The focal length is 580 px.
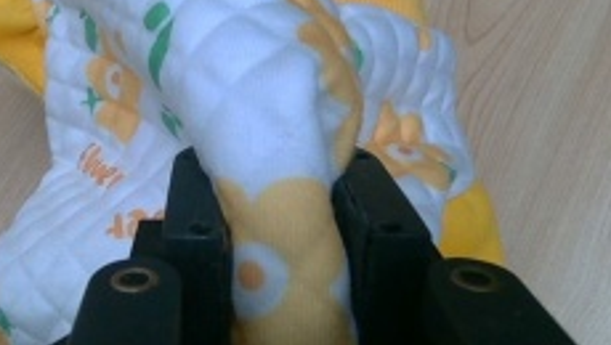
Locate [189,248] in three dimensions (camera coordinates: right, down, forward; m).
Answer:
(-0.016, 0.010, 0.077)

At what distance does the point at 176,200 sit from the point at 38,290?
48mm

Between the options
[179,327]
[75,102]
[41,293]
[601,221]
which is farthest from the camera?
[601,221]

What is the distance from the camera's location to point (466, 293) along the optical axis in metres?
0.074

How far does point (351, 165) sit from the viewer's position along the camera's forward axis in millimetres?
100

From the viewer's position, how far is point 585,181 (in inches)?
10.12

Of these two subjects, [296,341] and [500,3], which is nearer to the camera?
[296,341]

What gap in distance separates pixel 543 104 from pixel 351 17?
0.150m

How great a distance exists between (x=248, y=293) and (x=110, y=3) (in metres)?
0.065

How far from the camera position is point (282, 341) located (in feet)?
0.266

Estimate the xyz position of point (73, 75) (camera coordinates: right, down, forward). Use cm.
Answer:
(-6.2, -2.6, 14.6)

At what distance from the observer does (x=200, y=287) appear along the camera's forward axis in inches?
3.08

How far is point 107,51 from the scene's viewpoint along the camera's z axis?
0.130m

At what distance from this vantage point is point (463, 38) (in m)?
0.263

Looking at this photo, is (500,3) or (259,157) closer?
(259,157)

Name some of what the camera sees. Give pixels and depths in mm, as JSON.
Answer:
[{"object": "quilted white-and-yellow cloth", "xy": [248, 88], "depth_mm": 89}]

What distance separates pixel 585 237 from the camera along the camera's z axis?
0.252 metres

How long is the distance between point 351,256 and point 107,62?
0.083 m
